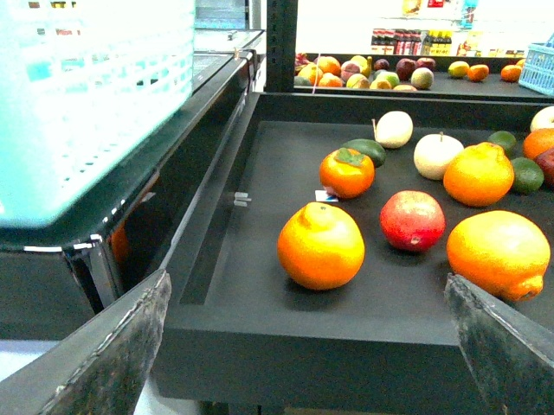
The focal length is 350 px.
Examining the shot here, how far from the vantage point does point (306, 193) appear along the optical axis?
2.016 feet

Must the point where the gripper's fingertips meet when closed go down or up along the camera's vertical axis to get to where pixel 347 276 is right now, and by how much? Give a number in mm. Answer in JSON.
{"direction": "down", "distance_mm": 48}

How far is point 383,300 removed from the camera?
0.38 metres

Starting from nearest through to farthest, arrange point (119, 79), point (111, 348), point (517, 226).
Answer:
1. point (111, 348)
2. point (119, 79)
3. point (517, 226)

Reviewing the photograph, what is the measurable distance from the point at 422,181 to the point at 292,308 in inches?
16.40

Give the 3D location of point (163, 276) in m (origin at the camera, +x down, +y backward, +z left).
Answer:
(0.018, -0.094, 0.031)

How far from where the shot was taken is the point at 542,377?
69 mm

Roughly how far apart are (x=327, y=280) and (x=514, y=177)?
17.44 inches

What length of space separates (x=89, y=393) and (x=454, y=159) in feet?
2.08

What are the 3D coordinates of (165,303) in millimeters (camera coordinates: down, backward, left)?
(26, -98, 31)

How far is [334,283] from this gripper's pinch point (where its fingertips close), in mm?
277

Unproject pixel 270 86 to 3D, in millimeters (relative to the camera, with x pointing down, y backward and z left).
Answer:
(-322, -887, 14)

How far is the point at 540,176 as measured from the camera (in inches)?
23.03

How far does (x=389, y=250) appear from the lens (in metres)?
0.46

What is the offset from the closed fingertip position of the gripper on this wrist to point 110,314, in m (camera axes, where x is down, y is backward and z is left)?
(0.002, 0.025, 0.046)

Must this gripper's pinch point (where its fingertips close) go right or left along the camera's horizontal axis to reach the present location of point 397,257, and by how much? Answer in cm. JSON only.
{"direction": "right", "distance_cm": 14.8}

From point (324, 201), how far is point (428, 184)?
0.21 m

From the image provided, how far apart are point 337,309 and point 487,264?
0.16m

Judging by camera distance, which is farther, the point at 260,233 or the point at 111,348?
the point at 260,233

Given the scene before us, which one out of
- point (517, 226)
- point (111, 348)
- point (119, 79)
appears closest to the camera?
point (111, 348)

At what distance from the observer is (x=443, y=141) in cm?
63.0

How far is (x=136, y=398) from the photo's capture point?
83mm

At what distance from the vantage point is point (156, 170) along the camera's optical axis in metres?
0.26

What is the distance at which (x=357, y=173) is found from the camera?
1.837 ft

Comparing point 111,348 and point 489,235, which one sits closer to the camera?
point 111,348

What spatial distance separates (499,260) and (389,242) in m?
0.13

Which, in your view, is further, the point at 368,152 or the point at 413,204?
the point at 368,152
